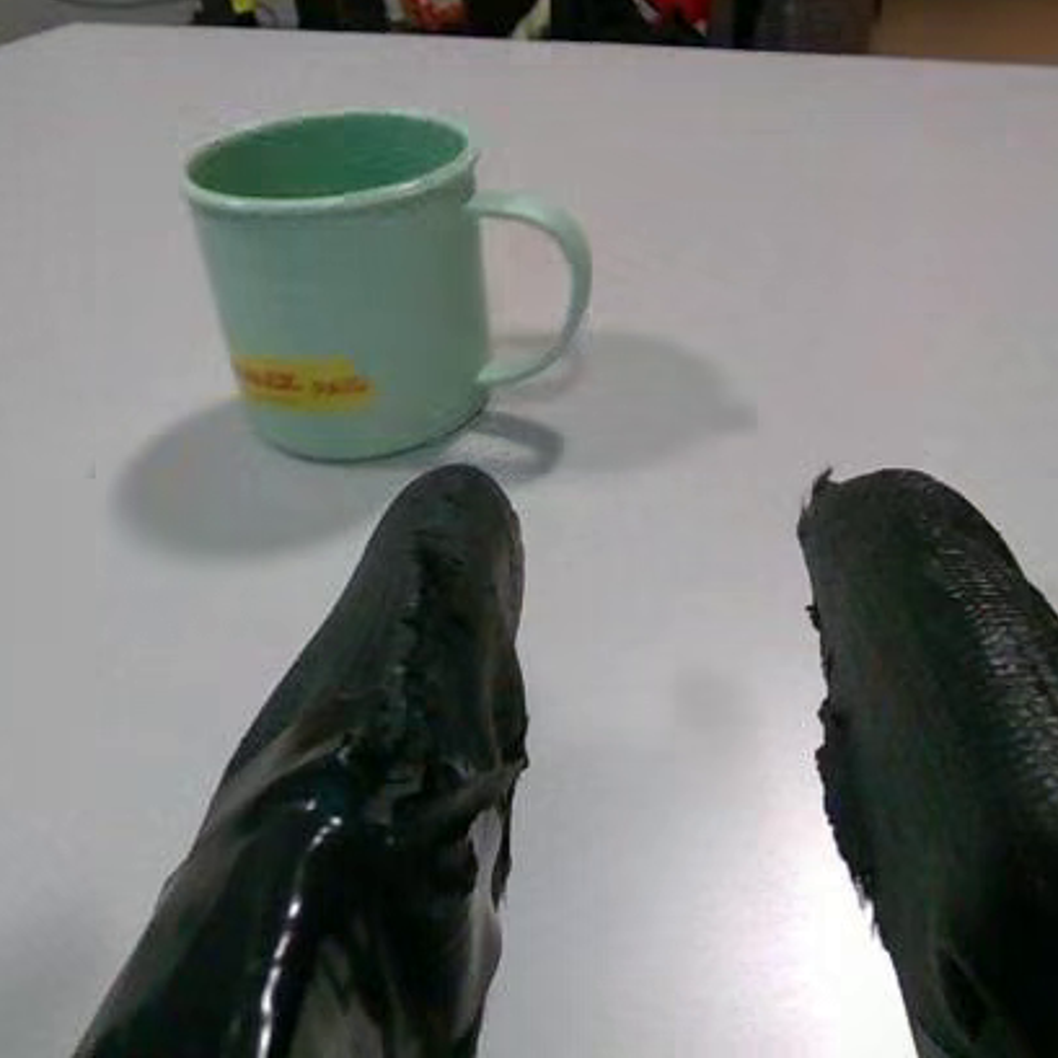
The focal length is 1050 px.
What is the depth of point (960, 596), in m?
0.072
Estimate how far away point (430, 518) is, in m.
0.086
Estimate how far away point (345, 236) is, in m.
0.254
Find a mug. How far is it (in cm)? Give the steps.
Position in the image: (334, 280)
Endpoints: (221, 319), (573, 222)
Size in the image = sqrt((573 - 221)**2 + (319 - 222)**2) = 365 px
Actual size ~ 9.4 cm
Distance from the camera = focal length * actual size / size in the image = 1050 * 9.4 / 365 = 27.0 cm
